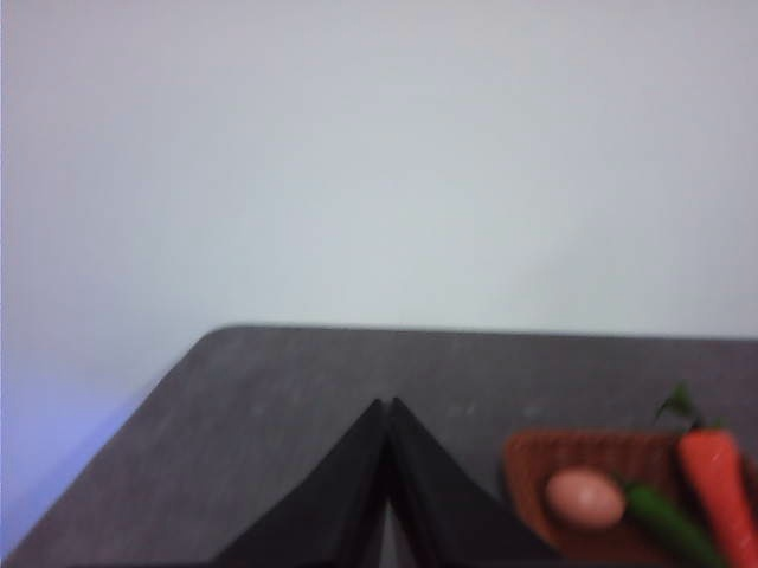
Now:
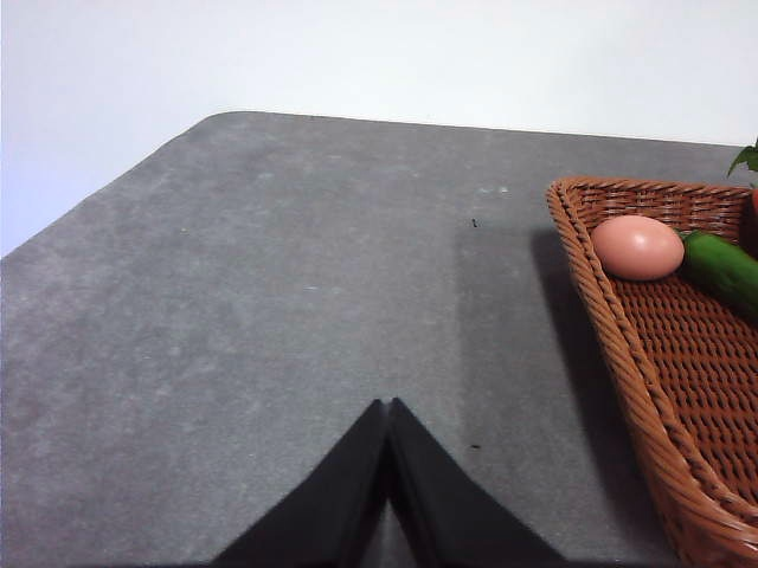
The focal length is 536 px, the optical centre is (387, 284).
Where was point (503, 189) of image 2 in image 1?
[470, 410]
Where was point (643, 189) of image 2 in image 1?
[587, 442]
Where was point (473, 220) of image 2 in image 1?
hidden
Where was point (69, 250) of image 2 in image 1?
[82, 523]
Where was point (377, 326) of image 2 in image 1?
out of view
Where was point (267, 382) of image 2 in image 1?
out of view
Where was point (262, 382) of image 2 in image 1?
out of view
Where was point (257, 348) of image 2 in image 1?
out of view
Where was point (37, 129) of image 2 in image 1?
[46, 350]
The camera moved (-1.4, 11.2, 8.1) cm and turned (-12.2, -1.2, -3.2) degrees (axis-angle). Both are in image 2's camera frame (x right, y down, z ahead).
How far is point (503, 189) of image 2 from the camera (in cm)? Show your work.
Same point in image 1: (470, 410)
Lens distortion: small
Without the rotation = (470, 410) rotated by (12.2, 1.2, 3.2) degrees = (475, 298)
Shift in y = 298 - 189 = 109 px
Pixels from centre = 298 - 284 = 14 px
Depth = (focal length · move down - pixels from centre · move ahead) / shift = (536 · 11.2 - 14 · 8.1) / 109 = (6003.2 - 113.4) / 109 = 5889.8 / 109 = 54.0 cm
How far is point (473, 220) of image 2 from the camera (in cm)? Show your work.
Same point in image 1: hidden, so can't triangulate
Depth by eye ≈ 47.7 cm
